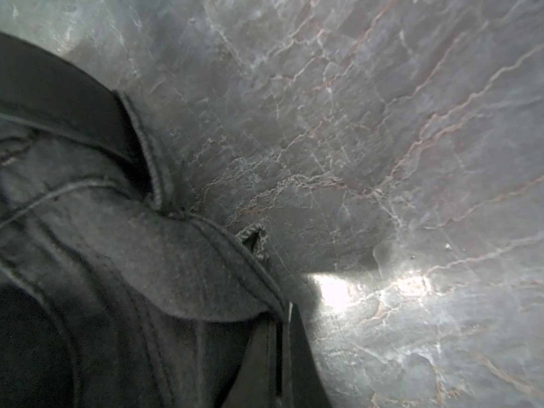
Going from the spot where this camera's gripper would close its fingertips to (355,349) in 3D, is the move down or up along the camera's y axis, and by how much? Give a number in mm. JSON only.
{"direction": "down", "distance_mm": 18}

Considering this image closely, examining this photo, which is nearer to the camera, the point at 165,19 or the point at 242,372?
the point at 242,372

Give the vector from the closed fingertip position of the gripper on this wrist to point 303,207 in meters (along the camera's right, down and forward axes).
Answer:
(0.012, -0.048, 0.008)

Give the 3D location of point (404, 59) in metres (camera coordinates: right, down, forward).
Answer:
(0.046, -0.047, 0.079)

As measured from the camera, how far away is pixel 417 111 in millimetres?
82

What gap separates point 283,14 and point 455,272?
117mm

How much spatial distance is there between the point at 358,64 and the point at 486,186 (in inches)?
2.43

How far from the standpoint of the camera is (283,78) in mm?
92

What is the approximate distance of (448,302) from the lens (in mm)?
95

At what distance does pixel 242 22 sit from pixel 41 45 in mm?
121

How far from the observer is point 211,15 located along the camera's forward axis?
95 mm

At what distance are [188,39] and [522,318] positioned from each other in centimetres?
17.3

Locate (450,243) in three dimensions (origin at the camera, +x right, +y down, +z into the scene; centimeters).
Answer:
(7.0, 1.5, 9.0)

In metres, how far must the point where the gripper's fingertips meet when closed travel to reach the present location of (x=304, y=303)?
0.025

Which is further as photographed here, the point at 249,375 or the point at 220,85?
the point at 220,85

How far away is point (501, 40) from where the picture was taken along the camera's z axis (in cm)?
7.0

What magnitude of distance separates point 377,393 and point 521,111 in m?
0.129

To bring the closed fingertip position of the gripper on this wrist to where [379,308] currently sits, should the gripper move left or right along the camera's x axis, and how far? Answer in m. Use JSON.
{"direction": "right", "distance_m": 0.047}

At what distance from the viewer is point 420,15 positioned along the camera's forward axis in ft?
0.245

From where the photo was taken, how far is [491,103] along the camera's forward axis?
7.5cm

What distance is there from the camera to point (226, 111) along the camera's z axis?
0.103m

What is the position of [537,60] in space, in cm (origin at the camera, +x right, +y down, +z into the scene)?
(8.2, -4.2, 6.9)

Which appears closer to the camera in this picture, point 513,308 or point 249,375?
point 249,375

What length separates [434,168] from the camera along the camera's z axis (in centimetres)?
8.5

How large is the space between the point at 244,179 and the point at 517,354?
0.435 ft
